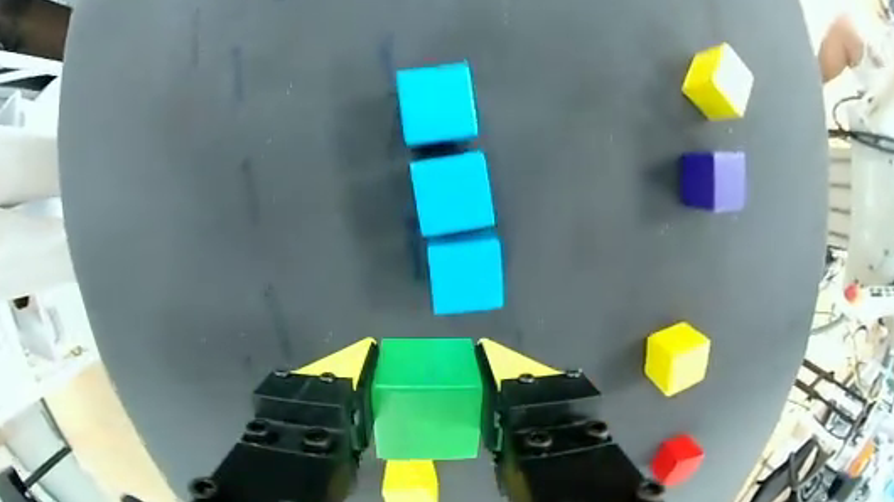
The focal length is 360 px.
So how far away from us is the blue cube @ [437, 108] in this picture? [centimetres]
about 13.8 centimetres

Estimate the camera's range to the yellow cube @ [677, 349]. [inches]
about 5.9 inches

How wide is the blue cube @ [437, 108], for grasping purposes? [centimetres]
about 2.9 centimetres

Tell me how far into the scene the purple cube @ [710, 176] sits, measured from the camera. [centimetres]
about 13.9 centimetres

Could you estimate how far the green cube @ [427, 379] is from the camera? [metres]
about 0.089 metres

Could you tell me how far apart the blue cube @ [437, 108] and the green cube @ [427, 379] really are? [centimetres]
about 10.0 centimetres

